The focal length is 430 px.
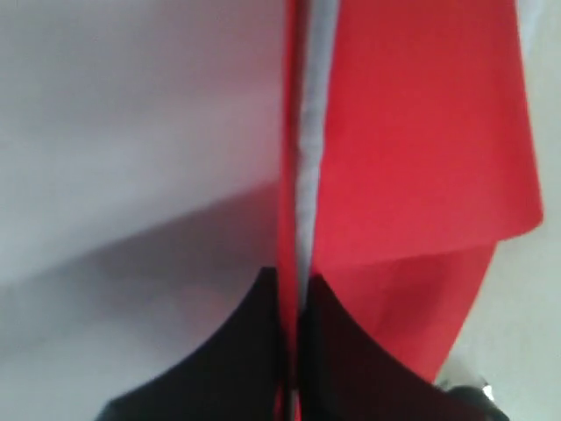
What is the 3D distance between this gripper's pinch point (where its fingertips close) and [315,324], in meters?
0.034

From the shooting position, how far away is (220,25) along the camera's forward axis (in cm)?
12.5

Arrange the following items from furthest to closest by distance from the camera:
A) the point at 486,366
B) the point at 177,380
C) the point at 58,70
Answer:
the point at 486,366
the point at 58,70
the point at 177,380

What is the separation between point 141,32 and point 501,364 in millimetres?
228

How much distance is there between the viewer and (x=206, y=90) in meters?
0.129

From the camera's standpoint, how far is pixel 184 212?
13.7cm

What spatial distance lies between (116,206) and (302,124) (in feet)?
0.203

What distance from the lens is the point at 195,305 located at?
148 millimetres

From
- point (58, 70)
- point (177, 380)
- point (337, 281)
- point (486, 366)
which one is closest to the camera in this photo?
point (177, 380)

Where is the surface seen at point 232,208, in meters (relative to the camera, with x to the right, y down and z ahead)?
(-0.015, 0.005, 0.142)

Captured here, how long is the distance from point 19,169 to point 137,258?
0.135ft

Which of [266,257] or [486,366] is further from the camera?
[486,366]

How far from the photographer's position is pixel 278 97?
13.6 centimetres

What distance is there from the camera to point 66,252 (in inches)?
5.01

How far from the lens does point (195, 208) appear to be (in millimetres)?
138

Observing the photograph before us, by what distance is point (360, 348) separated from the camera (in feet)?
0.258

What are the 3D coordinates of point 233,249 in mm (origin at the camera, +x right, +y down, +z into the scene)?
(-16, 19, 147)

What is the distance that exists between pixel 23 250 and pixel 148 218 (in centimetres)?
3.5

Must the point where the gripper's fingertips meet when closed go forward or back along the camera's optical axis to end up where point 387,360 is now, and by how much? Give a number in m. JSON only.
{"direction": "back", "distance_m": 0.047}

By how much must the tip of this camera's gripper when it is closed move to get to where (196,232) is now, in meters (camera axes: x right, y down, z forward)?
(-0.028, -0.021, 0.020)

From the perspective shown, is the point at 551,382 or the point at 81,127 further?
the point at 551,382

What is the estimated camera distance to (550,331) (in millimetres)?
235

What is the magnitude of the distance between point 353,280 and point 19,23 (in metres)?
0.129

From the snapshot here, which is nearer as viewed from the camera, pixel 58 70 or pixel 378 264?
pixel 58 70

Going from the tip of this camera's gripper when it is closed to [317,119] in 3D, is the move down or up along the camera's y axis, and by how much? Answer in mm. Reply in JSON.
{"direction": "up", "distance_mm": 57}

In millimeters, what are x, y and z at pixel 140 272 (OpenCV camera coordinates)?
(-44, 25, 137)
